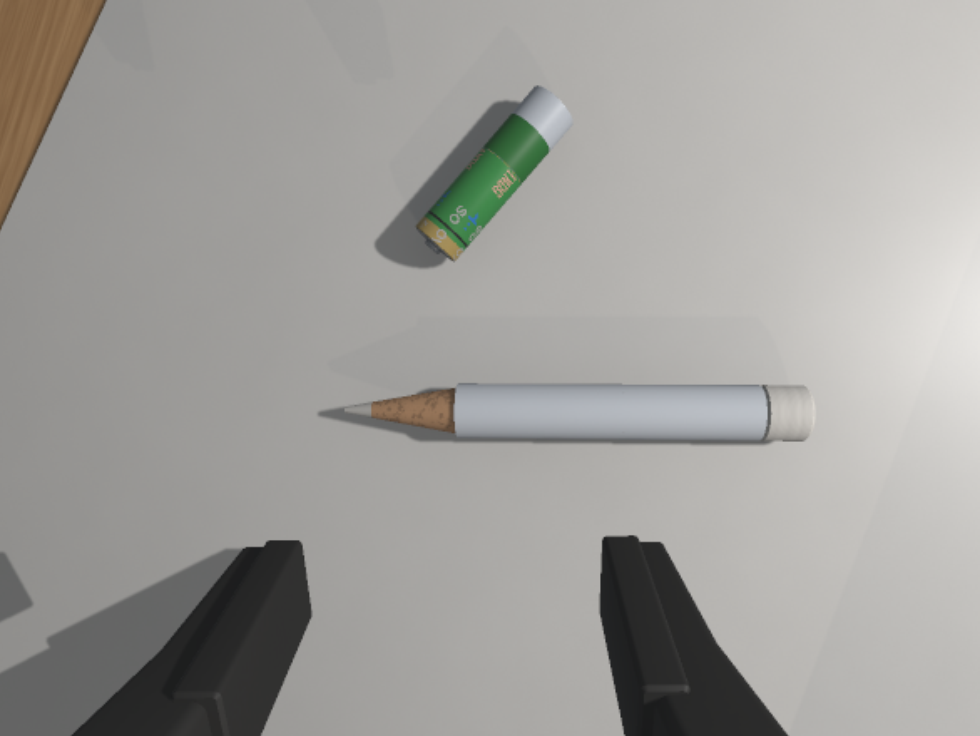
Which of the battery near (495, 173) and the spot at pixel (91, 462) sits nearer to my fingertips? the battery near (495, 173)
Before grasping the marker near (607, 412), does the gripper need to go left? nope
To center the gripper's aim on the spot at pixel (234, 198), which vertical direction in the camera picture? up
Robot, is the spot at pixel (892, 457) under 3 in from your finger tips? nope
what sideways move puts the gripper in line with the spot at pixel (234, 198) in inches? left 2.8 in
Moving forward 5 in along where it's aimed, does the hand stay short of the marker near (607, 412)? nope
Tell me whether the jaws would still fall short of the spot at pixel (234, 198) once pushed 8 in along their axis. nope
